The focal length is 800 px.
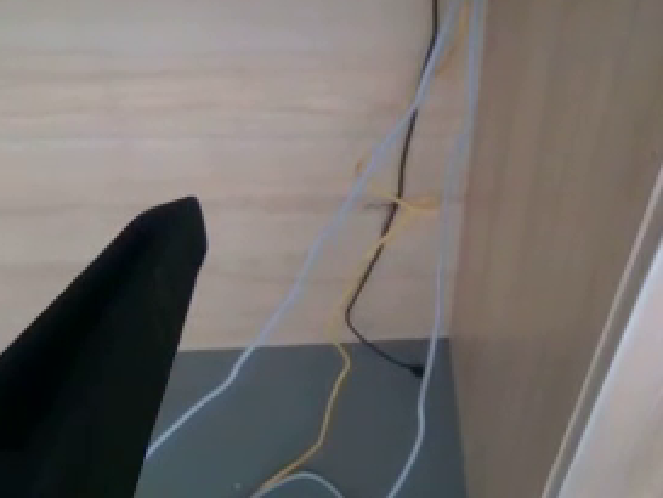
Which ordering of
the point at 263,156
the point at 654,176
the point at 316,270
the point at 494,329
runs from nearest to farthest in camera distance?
the point at 654,176
the point at 494,329
the point at 263,156
the point at 316,270

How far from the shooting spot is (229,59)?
910mm

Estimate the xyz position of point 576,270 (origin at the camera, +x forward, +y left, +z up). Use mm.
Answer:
(509, -161, -16)

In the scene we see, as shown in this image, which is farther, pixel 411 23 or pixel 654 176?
pixel 411 23

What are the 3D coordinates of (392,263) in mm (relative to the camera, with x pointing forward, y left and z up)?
(1140, -89, -24)

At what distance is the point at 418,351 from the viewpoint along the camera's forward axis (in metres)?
1.26

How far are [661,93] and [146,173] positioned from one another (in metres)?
0.78

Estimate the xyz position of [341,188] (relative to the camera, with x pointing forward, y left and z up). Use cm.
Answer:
(104.0, -1.6, 7.5)

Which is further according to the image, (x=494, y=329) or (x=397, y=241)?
(x=397, y=241)

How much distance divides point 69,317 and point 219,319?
1157 mm

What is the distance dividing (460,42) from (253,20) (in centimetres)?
22.1

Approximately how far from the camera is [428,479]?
1.14 metres

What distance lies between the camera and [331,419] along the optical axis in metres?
1.21

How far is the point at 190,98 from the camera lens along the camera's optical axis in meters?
0.95

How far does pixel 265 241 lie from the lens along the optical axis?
43.99 inches

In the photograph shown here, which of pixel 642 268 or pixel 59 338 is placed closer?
pixel 59 338

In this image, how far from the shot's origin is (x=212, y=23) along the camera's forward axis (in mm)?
876

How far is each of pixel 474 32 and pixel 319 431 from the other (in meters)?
0.64

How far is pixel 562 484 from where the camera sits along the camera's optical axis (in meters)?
0.58

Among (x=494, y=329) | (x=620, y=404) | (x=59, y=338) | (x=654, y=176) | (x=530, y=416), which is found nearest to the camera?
(x=59, y=338)

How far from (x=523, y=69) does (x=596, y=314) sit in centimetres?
26.4

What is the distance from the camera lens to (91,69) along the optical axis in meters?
0.93

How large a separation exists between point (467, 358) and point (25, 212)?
1.948 ft
